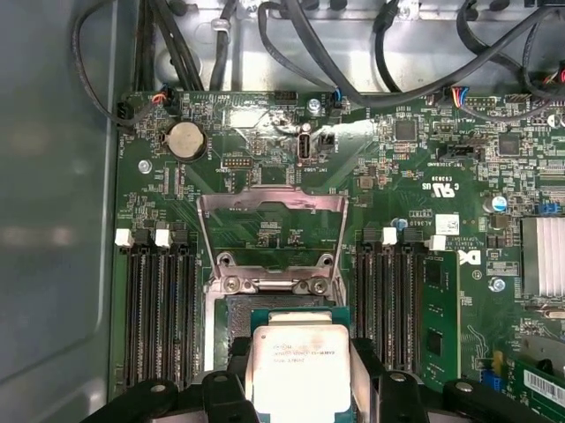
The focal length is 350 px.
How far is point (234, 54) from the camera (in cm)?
21.6
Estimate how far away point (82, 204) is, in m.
0.168
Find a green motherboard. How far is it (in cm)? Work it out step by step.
Position in the image: (434, 288)
Opposite edges: (116, 244), (522, 246)
Size in the image = sqrt((522 - 116)**2 + (246 - 244)**2) = 406 px
Real size ~ 21.6 cm
Depth = focal length * real size / size in the image = 350 * 21.6 / 406 = 18.6 cm
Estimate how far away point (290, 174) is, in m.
0.195
